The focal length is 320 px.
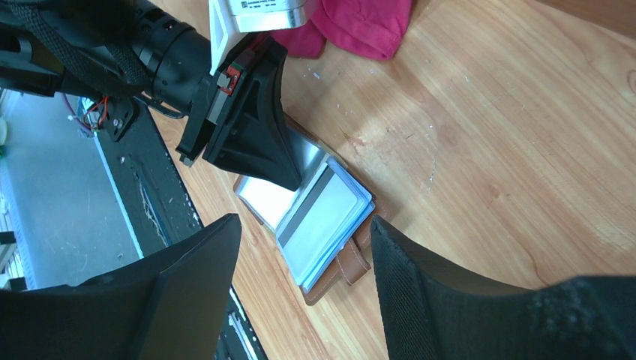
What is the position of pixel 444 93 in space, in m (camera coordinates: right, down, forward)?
(0.096, -0.063, 0.238)

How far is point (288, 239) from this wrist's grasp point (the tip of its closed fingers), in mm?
143

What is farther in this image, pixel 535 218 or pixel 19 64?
pixel 19 64

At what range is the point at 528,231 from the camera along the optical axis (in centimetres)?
20.8

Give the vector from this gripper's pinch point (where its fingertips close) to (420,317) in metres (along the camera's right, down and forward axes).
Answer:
(0.030, 0.013, -0.075)

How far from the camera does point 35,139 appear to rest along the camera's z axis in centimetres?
63.8

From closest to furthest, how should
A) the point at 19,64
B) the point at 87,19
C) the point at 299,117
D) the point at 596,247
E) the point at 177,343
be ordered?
the point at 177,343
the point at 87,19
the point at 596,247
the point at 299,117
the point at 19,64

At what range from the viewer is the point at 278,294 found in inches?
12.37

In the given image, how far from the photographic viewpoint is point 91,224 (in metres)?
0.508

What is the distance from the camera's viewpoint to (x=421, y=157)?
0.807 feet

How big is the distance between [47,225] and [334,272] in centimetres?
61.3

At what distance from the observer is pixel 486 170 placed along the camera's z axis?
222 mm

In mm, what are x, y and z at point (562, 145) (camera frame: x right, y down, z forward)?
(155, -21, 200)

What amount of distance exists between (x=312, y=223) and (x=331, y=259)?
0.034m

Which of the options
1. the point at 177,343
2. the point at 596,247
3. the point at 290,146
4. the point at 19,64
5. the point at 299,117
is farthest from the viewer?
the point at 19,64

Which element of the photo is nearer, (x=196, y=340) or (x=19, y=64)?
(x=196, y=340)

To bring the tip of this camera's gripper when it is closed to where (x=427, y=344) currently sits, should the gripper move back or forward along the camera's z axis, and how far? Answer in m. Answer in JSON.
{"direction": "back", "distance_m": 0.080}

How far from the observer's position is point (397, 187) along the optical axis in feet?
0.836

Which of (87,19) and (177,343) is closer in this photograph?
(177,343)

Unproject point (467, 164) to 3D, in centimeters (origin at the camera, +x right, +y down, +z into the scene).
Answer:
(10.8, -1.0, 22.9)

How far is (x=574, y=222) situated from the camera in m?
0.196

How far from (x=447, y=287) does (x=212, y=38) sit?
17.5 centimetres

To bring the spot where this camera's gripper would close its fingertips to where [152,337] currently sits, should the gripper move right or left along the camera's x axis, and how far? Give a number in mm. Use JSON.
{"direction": "left", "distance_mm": 30}

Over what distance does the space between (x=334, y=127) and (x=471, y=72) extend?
0.114 m

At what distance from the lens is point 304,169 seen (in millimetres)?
288

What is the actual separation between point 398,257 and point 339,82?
0.719ft

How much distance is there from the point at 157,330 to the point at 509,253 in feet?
0.717
